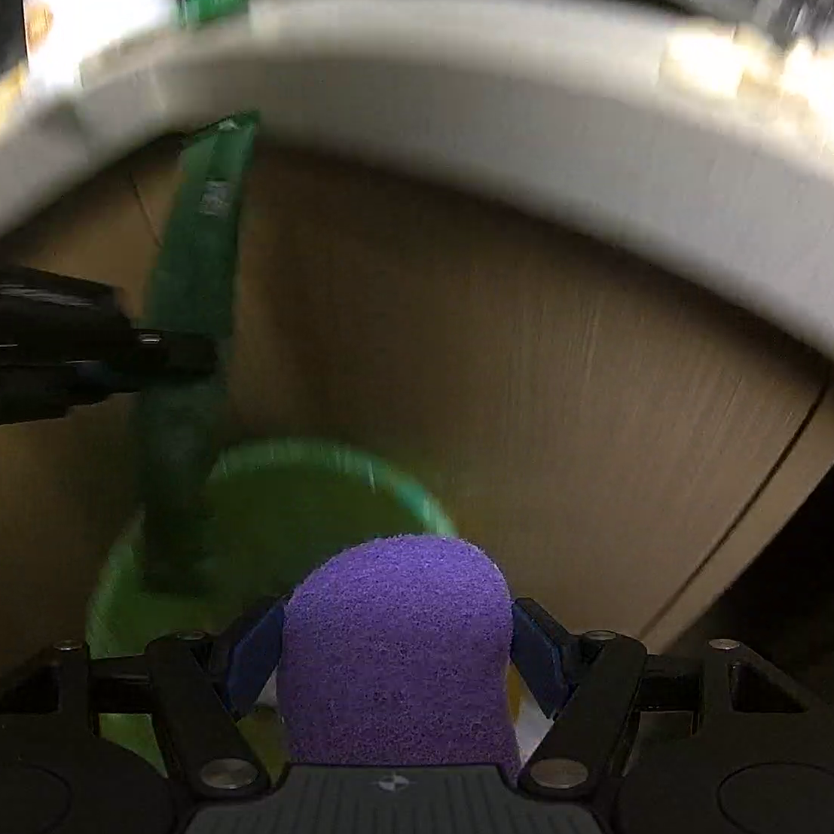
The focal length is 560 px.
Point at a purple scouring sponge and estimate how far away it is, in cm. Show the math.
Pixel: (398, 645)
Endpoints: (282, 645), (509, 658)
Size in the image = √((509 − 282)² + (658 − 645)²) = 227 px
True size ≈ 5.2 cm
Depth = focal length × true size / size in the image = 560 × 5.2 / 227 = 12.8 cm
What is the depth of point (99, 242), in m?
0.320
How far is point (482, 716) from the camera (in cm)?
11.4
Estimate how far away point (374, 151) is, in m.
0.230
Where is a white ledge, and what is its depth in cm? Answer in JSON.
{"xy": [462, 140], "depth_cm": 19.1}
